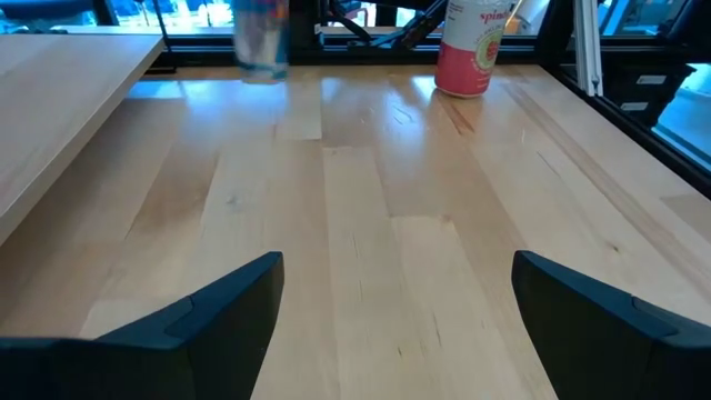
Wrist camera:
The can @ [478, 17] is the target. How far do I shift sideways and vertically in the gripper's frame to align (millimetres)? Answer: right by 111 mm, up by 110 mm
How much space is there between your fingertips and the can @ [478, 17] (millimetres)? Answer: 349 mm
